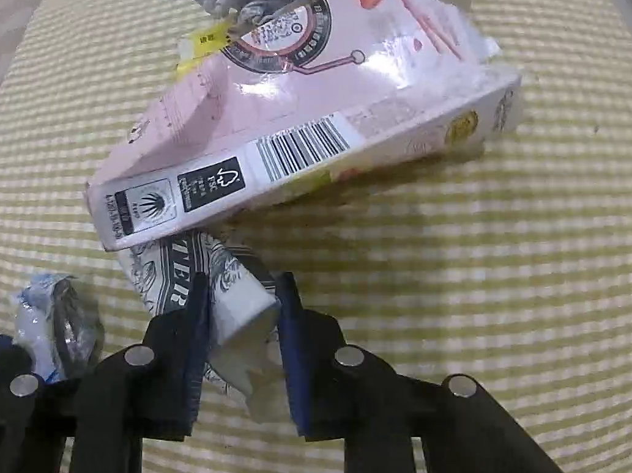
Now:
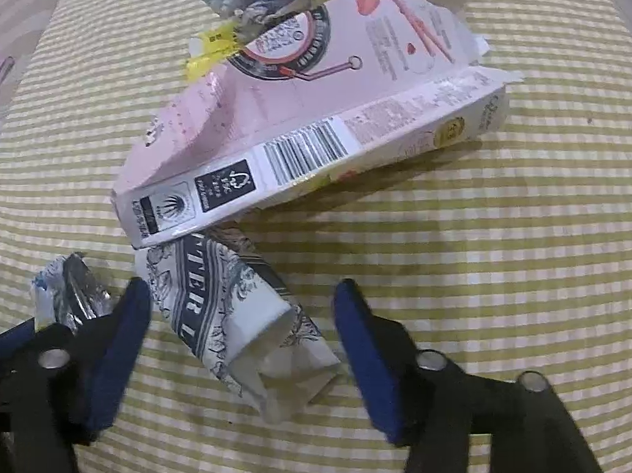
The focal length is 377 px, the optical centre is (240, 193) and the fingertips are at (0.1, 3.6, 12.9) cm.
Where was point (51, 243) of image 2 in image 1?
[35, 256]
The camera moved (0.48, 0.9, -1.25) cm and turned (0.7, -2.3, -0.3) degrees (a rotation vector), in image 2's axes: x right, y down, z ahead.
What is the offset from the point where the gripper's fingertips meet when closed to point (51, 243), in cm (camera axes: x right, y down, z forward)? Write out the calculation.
Match in image 1: (35, 256)
Lens distortion: too large to triangulate
Estimated depth: about 23.5 cm
Right of the camera: about -13.1 cm
Down from the camera: about 3.5 cm
From the fingertips = (right, down, depth) - fingertips = (-13.1, 3.5, 23.5) - (0.1, 3.6, 12.9) = (-13.2, -0.1, 10.6) cm
Between the fingers? no
